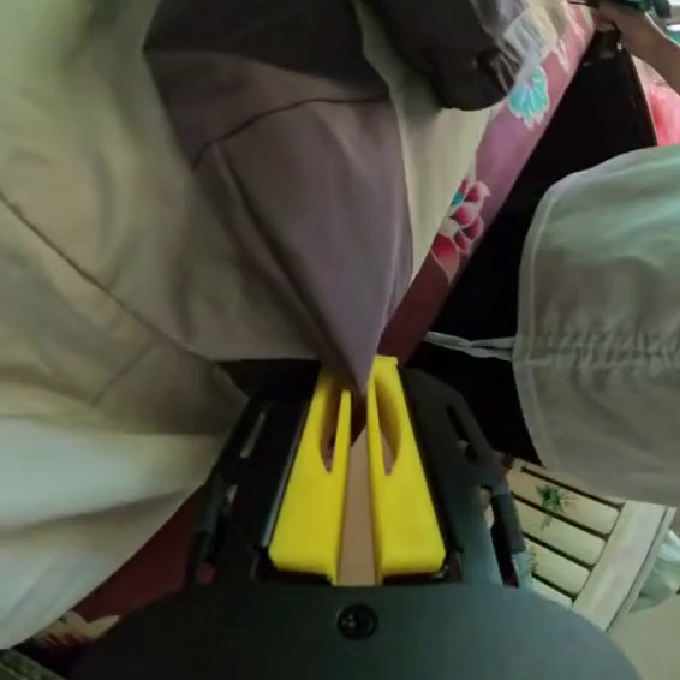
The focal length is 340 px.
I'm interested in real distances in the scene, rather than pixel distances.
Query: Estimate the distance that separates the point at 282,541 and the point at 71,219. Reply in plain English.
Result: The distance from the point at 282,541 to the point at 71,219 is 15.9 cm.
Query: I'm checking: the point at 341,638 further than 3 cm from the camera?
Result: Yep.
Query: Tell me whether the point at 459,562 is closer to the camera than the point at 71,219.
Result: Yep.
